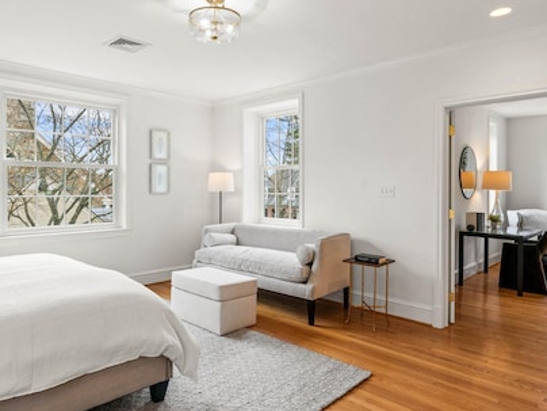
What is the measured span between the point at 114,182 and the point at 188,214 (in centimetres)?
113

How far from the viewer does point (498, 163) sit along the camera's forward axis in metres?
7.33

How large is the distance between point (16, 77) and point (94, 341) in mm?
3187

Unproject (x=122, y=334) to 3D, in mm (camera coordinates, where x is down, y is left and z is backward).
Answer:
(674, 799, -2164)

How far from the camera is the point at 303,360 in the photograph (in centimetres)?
308

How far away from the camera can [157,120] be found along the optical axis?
5213 mm

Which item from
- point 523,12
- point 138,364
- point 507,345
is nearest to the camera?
point 138,364

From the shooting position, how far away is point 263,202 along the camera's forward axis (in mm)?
5769

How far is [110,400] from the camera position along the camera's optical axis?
7.26 feet

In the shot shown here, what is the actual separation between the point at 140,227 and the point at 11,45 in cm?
248

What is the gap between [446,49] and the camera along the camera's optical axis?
12.1ft

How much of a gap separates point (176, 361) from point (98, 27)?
8.17ft

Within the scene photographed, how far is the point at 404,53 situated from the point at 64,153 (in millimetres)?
3722

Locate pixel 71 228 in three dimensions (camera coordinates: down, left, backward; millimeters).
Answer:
(261, 2313, -4572)

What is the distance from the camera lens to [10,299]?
2.07 m

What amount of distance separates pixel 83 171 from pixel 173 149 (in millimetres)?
1219

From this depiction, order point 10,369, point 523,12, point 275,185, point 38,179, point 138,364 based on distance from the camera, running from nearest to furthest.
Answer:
point 10,369, point 138,364, point 523,12, point 38,179, point 275,185

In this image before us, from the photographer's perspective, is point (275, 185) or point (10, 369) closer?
point (10, 369)

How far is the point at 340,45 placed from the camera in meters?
3.58

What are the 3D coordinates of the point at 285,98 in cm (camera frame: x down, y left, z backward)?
(-131, -13, -502)

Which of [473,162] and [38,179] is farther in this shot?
[473,162]

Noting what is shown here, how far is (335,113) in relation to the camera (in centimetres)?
454

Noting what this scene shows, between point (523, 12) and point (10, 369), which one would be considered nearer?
point (10, 369)
